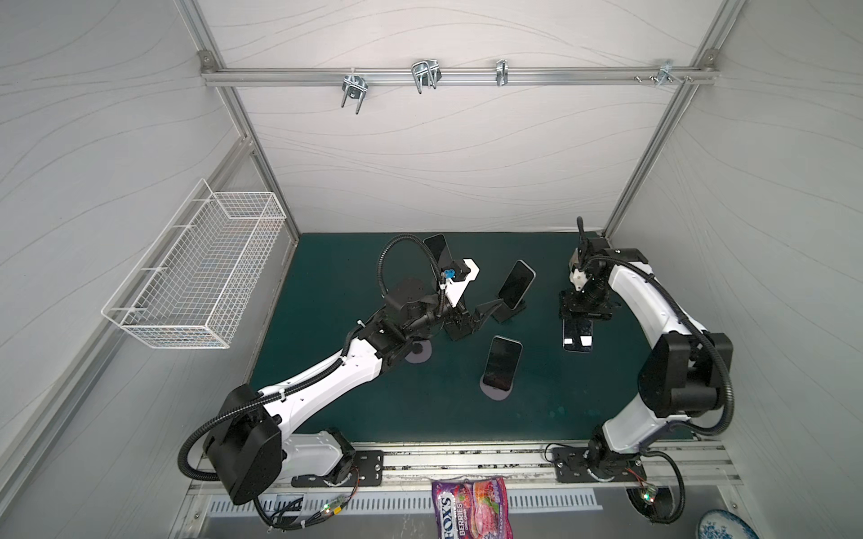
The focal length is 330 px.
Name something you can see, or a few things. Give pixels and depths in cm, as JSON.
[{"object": "black phone purple edge", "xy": [519, 275], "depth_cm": 94.0}, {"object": "black phone", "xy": [504, 364], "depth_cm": 79.3}, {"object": "white wire basket", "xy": [191, 286], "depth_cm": 69.3}, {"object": "black phone", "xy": [436, 247], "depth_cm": 102.0}, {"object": "grey round stand front", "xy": [496, 393], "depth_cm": 86.1}]
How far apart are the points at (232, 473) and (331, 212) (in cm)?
90.5
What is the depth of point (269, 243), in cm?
75.4
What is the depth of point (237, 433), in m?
0.445
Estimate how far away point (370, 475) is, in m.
0.741
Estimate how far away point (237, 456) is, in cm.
42.3
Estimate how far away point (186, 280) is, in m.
0.690
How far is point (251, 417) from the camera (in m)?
0.470
